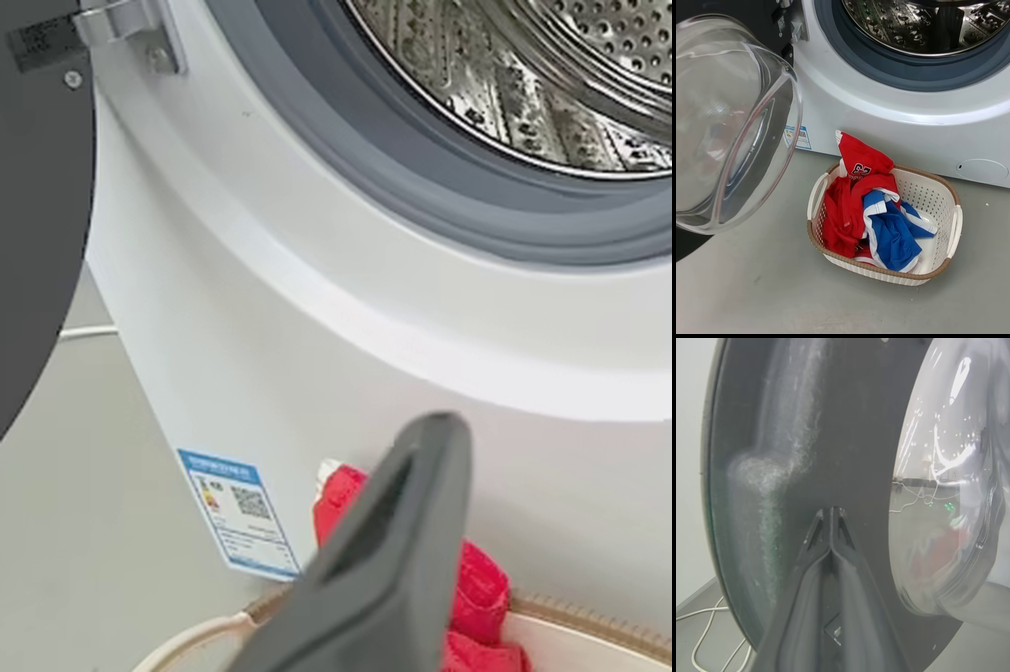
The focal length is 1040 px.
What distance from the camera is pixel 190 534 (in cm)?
93.4

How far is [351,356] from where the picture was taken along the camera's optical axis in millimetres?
616

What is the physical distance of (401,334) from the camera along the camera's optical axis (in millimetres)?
600

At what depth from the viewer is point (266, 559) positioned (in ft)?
2.616

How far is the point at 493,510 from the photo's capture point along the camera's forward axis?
2.027ft

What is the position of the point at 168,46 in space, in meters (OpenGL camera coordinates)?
(-0.082, 0.147, -0.591)

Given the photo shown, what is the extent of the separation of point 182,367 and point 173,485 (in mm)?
312

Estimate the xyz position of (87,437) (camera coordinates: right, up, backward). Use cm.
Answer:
(-23.0, -9.9, -111.9)

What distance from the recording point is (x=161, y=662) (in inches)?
22.42

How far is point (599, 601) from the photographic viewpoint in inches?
24.20

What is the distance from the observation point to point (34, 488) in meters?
1.070

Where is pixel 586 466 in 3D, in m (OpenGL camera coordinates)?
(0.131, -0.070, -0.556)

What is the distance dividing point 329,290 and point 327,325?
20 mm

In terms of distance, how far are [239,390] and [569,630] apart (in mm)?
263

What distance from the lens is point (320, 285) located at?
617 millimetres

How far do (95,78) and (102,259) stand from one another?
0.404ft

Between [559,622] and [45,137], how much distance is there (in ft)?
1.146
